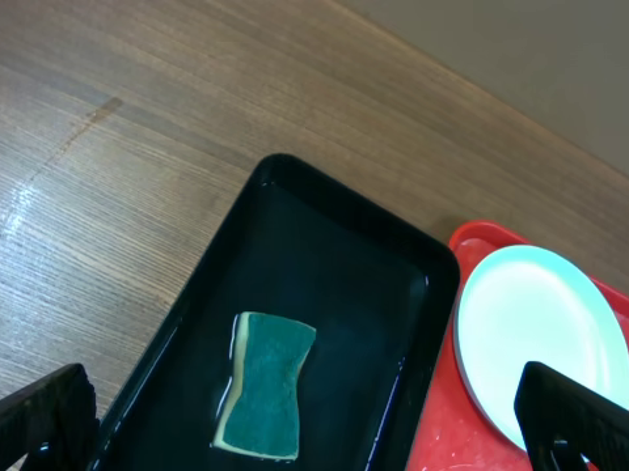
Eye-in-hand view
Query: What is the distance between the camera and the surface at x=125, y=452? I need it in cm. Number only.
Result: 26.3
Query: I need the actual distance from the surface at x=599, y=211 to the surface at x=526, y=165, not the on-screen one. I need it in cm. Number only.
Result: 10.5
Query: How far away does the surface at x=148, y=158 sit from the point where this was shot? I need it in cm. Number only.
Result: 33.9
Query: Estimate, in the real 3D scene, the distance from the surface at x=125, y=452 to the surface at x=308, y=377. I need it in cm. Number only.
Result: 13.0
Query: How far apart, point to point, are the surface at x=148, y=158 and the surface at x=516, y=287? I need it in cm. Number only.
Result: 35.1
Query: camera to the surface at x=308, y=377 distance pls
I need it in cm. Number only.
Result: 31.7
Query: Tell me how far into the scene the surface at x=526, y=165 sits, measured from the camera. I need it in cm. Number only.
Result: 47.8
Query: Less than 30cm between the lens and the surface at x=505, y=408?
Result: no
